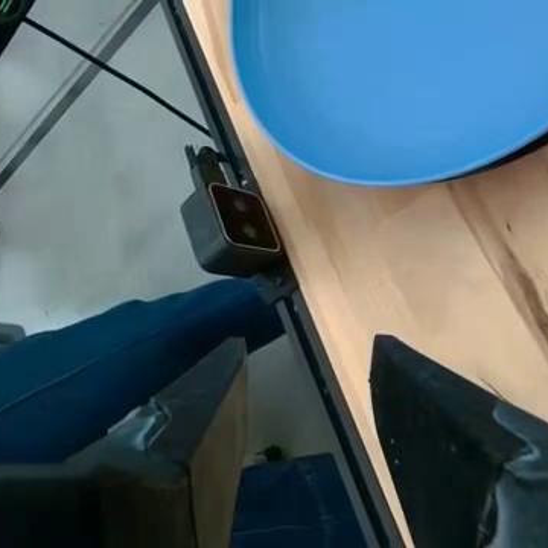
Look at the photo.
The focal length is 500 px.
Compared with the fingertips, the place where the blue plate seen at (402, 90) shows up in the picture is higher.
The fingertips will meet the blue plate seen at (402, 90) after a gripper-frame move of 0.050 m to the right, 0.054 m up and 0.142 m forward.
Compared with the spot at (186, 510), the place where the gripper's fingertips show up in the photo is higher.
